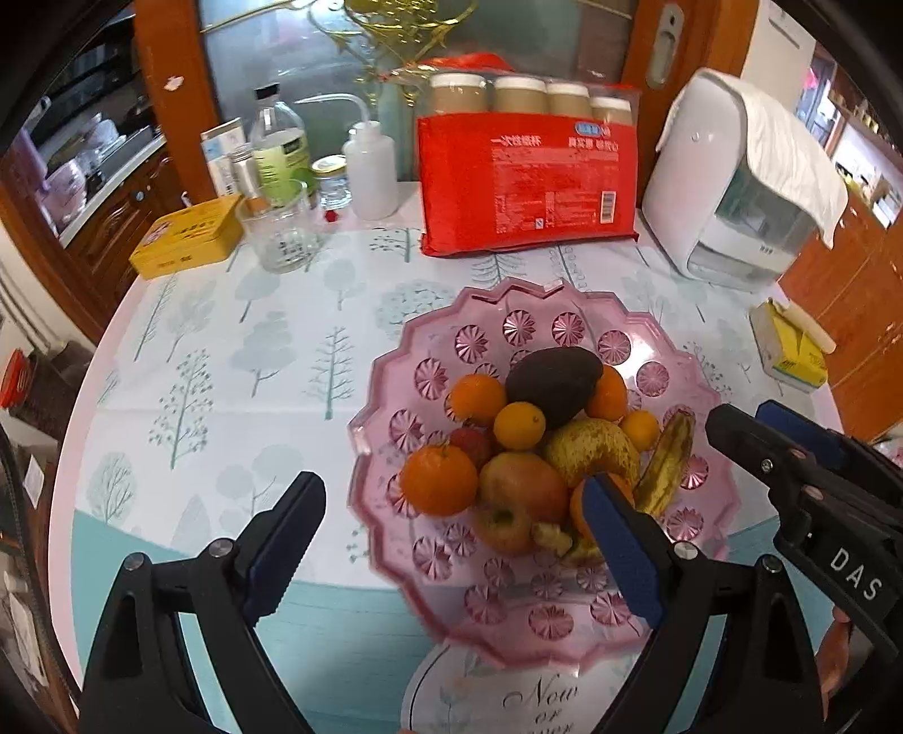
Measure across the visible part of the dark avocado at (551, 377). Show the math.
Physical span ≈ 5.2 cm
Endpoints: (524, 357), (586, 403)
Apparent span = √((586 − 524)² + (403 − 357)²) = 77 px
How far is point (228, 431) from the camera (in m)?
0.260
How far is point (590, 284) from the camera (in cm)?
36.3
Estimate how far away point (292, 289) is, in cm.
34.2
